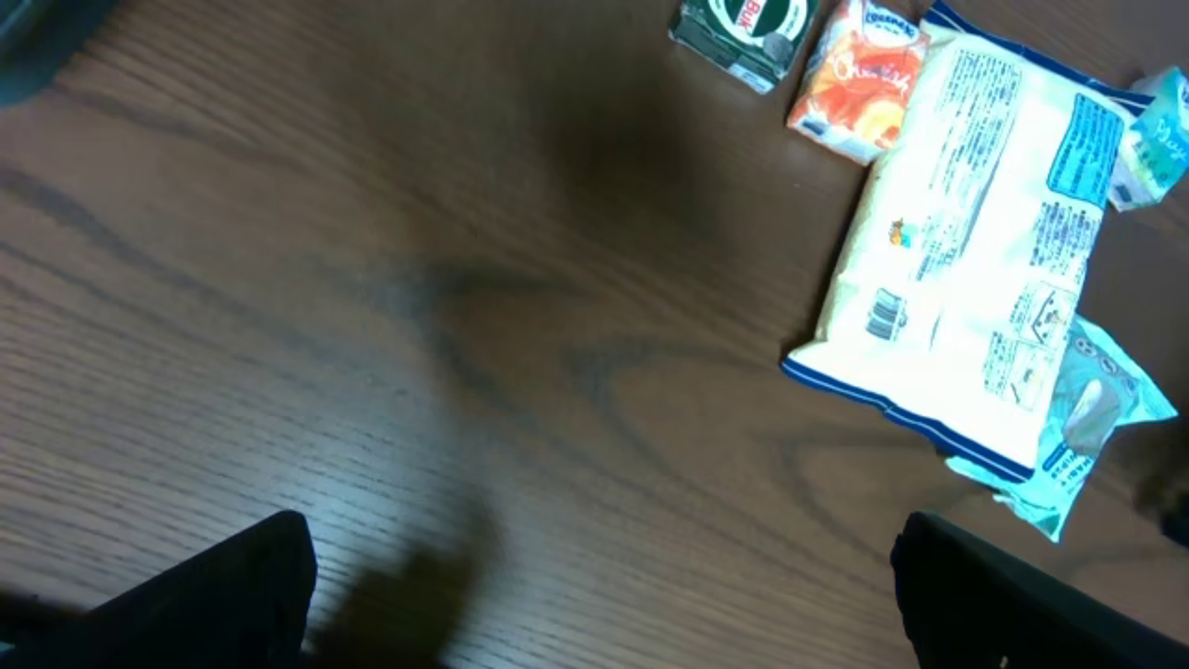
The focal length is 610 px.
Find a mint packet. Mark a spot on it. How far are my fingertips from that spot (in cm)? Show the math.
Where the fingertips would meet: pixel (592, 549), depth ≈ 9.5 cm
Mint packet: pixel (1108, 396), depth ≈ 33.3 cm
Ahead = object depth − fingertip depth = 33.3 − 9.5 = 23.8 cm
Right of the fingertips ≈ 28.5 cm
Down from the fingertips ≈ 0.0 cm
Total distance = √(ahead² + right² + down²) = √(23.8² + 28.5² + 0.0²) = 37.1 cm
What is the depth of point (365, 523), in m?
0.267
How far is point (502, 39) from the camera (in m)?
0.294
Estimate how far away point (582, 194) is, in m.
0.298
